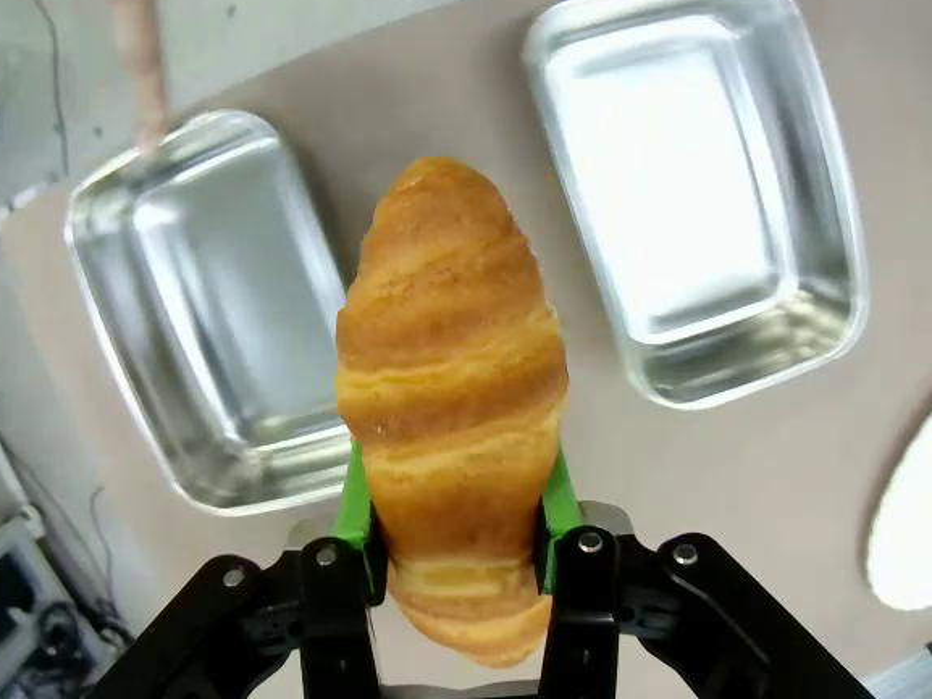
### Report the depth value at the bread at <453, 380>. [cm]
It's 11.6 cm away.

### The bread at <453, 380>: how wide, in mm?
Something like 46 mm.

